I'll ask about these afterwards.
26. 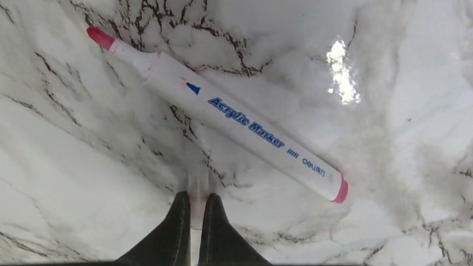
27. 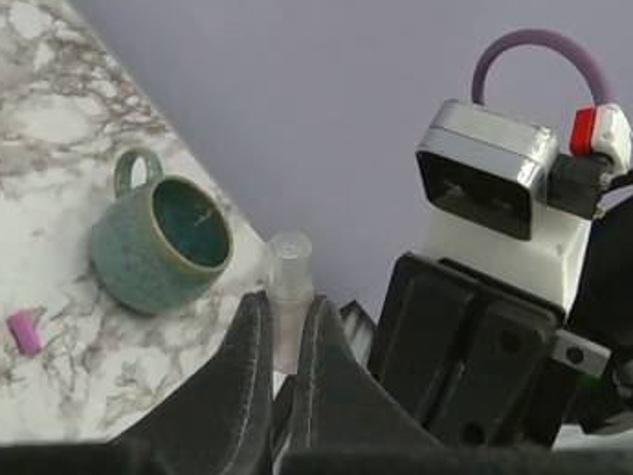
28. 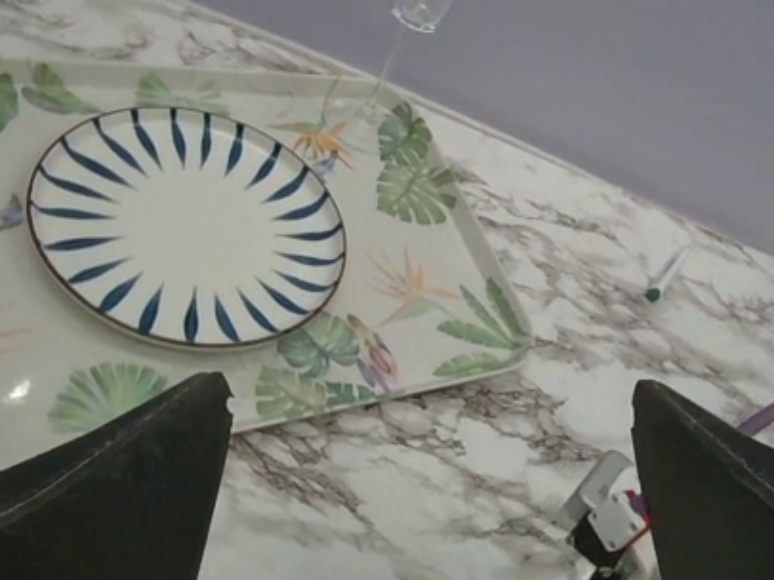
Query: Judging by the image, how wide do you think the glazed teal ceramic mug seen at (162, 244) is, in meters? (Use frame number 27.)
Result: 0.105 meters, roughly.
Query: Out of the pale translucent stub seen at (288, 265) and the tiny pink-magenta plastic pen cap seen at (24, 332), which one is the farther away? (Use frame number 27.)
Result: The tiny pink-magenta plastic pen cap sits farther back.
